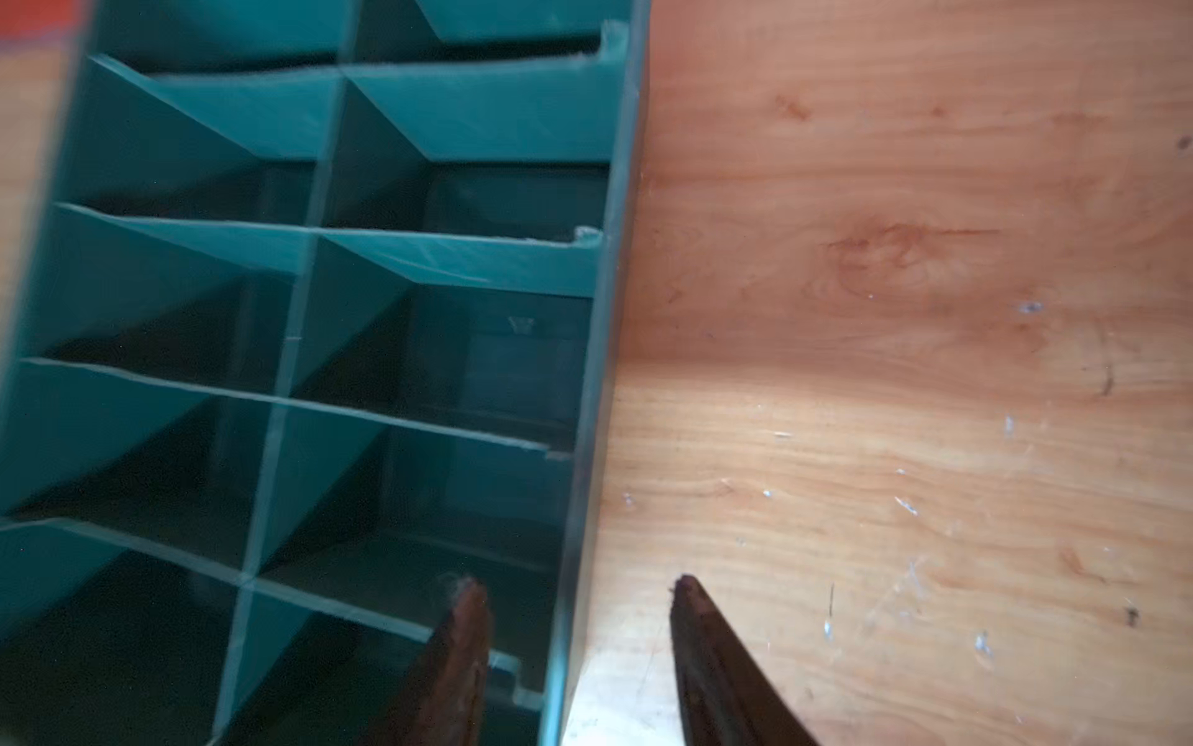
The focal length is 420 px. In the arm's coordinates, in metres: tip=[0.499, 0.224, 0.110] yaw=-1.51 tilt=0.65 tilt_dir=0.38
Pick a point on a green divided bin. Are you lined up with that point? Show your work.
Green divided bin: at (308, 379)
Spot straight below the gripper: (628, 514)
Gap right in the image ≈ -0.111 m
Gap up in the image ≈ 0.053 m
Image right, in the arm's axes = (cos(yaw), sin(yaw)) = (cos(-1.51), sin(-1.51)) = (0.061, -0.998)
Image up, in the arm's axes = (-sin(yaw), cos(yaw)) = (0.998, 0.061)
Move = gap right × image right + gap up × image up = -0.111 × (0.061, -0.998) + 0.053 × (0.998, 0.061) = (0.046, 0.114) m
New position = tip + move = (0.499, 0.224) + (0.046, 0.114) = (0.545, 0.338) m
Distance to move = √(0.046² + 0.114²) = 0.123 m
Lined up (within 0.02 m)? 0.123 ≥ 0.02, so no
